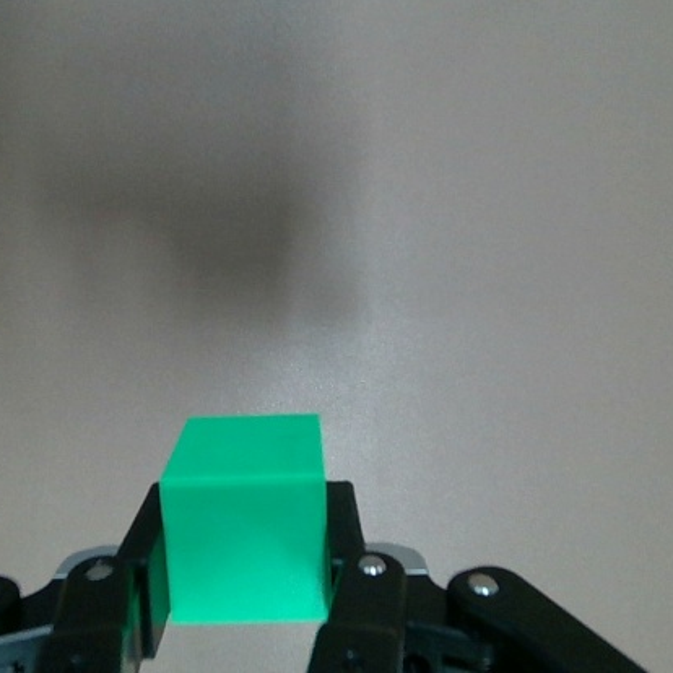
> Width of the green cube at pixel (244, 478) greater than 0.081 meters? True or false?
false
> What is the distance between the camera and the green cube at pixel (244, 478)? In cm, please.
13.3 centimeters
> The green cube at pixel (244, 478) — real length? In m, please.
0.050 meters
